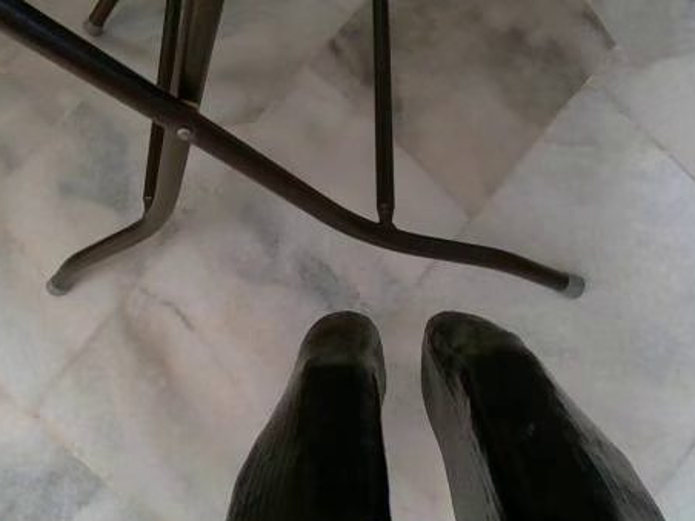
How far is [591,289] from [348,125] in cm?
35.6

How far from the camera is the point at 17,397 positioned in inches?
29.08

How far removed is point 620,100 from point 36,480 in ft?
2.722

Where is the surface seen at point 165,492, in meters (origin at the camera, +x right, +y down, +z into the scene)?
(-0.204, 0.258, 0.671)

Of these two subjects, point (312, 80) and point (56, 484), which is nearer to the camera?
point (56, 484)

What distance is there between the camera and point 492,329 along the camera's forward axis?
0.285 feet

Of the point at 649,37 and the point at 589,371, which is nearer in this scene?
the point at 589,371

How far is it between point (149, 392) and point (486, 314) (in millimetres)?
399

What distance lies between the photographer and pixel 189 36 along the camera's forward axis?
0.375 meters

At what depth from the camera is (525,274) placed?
25.13 inches

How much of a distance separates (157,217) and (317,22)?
42.8 centimetres

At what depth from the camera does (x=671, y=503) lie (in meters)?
0.609

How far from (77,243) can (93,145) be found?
0.147 m

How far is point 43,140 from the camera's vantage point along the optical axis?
87.4 centimetres

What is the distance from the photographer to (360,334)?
9.0 cm

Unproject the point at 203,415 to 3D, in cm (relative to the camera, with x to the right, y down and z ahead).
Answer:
(-16.5, 17.7, 69.5)

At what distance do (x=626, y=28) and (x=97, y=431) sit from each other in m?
0.815

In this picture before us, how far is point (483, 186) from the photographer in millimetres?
745

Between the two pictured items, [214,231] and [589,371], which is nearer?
[589,371]

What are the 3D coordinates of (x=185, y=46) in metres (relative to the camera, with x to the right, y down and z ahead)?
(-0.100, -0.131, 0.382)

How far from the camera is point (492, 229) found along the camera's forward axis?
2.373ft
